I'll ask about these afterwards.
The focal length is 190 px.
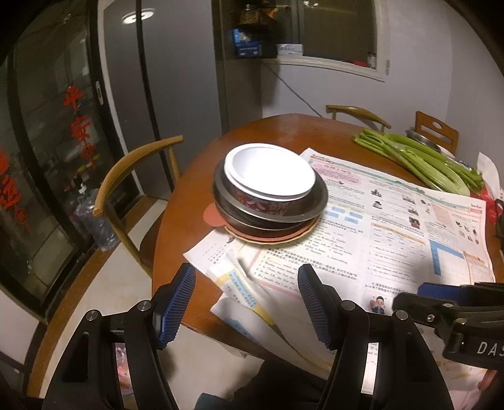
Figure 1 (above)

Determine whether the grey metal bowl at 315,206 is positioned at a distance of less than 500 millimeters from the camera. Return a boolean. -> true
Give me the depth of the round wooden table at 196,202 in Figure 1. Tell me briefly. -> It's about 315 millimeters away.
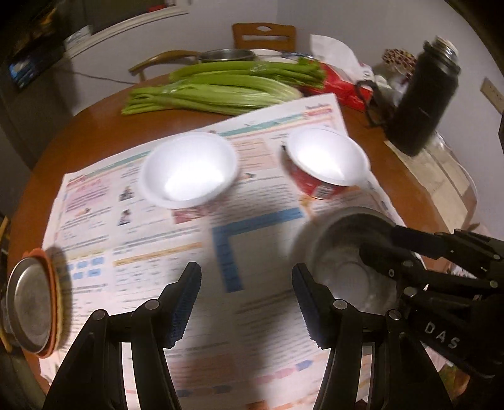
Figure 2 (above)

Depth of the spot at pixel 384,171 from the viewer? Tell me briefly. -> Roughly 275 millimeters.
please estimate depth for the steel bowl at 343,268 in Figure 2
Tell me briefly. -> The steel bowl at 343,268 in Figure 2 sits about 192 millimeters away.
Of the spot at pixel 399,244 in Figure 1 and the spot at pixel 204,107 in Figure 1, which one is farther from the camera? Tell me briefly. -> The spot at pixel 204,107 in Figure 1, I'd say.
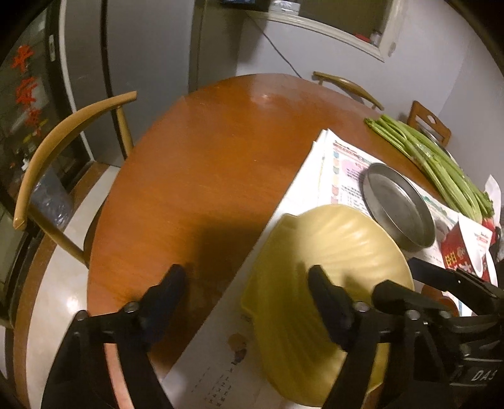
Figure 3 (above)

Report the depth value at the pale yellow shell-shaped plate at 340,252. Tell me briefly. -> Around 147 millimeters.
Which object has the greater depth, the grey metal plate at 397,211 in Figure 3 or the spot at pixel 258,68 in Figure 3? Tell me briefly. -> The spot at pixel 258,68 in Figure 3 sits farther back.
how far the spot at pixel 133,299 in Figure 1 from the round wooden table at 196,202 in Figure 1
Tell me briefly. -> Just about 982 millimeters.
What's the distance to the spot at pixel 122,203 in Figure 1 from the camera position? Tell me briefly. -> I'd say 1491 millimeters.
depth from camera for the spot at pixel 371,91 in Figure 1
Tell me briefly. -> Roughly 968 millimeters from the viewpoint.
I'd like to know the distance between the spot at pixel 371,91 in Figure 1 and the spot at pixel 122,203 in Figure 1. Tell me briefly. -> Best guess: 2225 millimeters.
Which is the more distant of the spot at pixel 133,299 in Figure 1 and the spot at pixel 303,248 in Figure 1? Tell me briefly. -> The spot at pixel 133,299 in Figure 1 is deeper.
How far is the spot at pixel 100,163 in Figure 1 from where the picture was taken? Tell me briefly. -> Depth: 1210 millimeters.
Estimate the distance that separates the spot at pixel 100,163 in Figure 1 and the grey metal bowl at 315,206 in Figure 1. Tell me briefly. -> It comes to 1684 millimeters.
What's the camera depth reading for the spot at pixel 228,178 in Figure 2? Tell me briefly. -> Its depth is about 183 millimeters.
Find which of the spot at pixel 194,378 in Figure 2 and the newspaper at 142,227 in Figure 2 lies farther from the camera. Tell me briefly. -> Probably the newspaper at 142,227 in Figure 2.
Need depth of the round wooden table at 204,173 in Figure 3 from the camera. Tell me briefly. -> It's 185 millimeters away.
